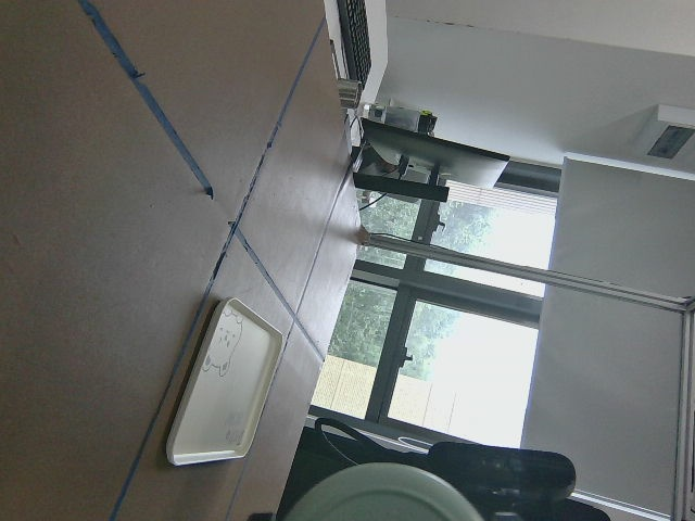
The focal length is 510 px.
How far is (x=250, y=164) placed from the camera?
67.4 cm

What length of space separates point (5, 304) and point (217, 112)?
307mm

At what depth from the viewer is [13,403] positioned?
1.219ft

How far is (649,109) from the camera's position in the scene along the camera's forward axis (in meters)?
2.339

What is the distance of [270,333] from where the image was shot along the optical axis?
35.41 inches

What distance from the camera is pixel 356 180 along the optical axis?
4.406 feet

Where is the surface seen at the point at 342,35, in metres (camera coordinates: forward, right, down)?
(1.226, -0.013, -0.555)

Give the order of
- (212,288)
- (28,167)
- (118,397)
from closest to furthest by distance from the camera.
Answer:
1. (28,167)
2. (118,397)
3. (212,288)

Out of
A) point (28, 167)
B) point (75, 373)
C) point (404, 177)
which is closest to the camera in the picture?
point (28, 167)

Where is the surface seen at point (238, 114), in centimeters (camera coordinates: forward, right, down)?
(61.3, -13.3, -18.1)

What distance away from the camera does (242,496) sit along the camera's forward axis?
37.57 inches

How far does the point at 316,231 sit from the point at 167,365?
0.525 meters

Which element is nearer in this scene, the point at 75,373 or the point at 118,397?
the point at 75,373

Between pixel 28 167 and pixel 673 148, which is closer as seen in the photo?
pixel 28 167

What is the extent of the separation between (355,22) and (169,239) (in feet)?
3.150

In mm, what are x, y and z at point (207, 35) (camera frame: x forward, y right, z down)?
(512, -142, -232)

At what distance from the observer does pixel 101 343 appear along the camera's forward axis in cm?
45.6

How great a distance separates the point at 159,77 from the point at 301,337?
743 mm

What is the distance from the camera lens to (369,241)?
150.3cm

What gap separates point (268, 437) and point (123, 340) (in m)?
0.626

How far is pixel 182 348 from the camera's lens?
60.4cm

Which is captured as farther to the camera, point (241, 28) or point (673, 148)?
point (673, 148)

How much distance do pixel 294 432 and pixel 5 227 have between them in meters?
1.025
